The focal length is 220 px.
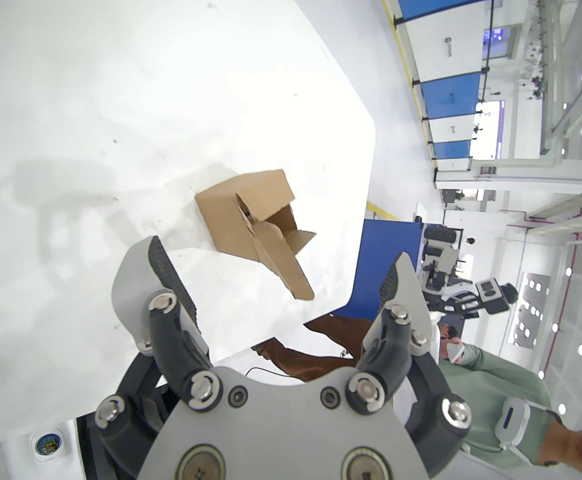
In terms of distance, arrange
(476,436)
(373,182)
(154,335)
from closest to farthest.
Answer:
(154,335)
(476,436)
(373,182)

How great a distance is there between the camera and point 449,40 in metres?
2.676

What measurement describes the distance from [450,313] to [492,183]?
22.636 feet

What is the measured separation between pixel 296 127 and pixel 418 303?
38.0 centimetres

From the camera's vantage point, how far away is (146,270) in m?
0.090

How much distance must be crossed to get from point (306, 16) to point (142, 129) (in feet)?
5.996

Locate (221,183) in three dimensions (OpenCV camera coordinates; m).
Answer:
(-0.079, -0.079, 0.280)

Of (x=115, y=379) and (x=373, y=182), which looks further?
(x=373, y=182)

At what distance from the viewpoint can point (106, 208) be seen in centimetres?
19.4

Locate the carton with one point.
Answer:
[247,217]

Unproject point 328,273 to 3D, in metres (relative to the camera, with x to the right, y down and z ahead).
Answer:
(0.124, 0.076, 0.580)

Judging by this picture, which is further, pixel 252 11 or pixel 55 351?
pixel 252 11

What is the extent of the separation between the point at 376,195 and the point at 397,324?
3124 mm

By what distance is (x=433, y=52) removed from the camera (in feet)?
9.541

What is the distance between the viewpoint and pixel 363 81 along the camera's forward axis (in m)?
2.109

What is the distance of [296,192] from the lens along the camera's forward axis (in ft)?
1.374

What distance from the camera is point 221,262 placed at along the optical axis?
1.003 ft

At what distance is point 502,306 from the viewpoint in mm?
340
